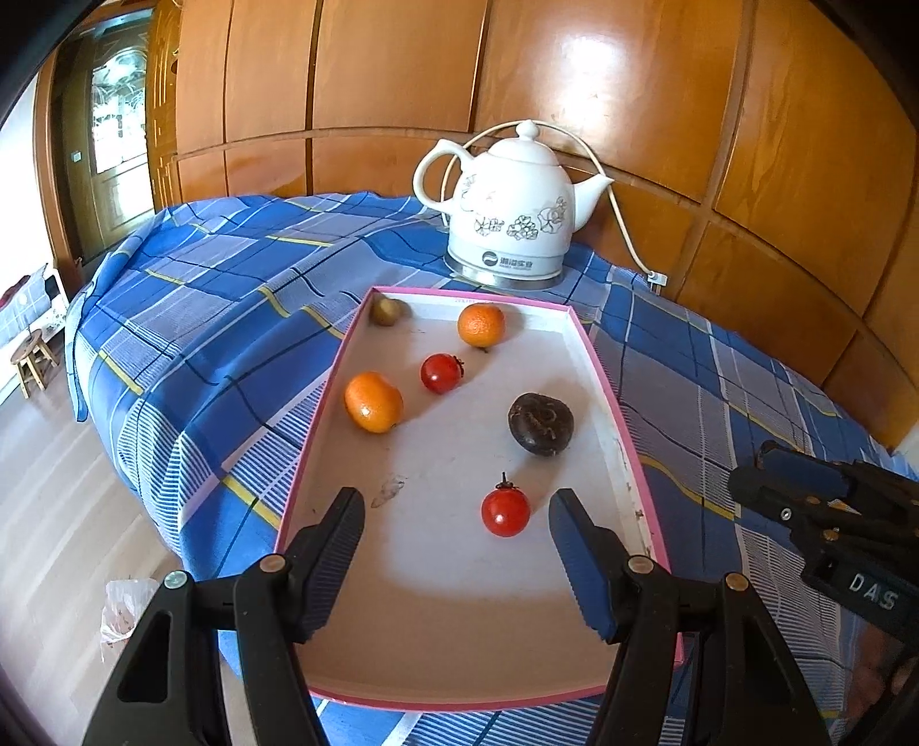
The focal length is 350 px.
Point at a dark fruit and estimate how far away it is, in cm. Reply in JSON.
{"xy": [540, 423], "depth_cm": 20.8}
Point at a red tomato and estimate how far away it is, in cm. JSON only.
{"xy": [441, 371], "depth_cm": 24.2}
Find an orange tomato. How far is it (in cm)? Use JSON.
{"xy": [371, 400], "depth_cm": 20.4}
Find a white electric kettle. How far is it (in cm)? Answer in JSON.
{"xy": [515, 208], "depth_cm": 32.7}
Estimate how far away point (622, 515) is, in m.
0.190
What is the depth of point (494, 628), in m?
0.144
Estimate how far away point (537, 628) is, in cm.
14.4
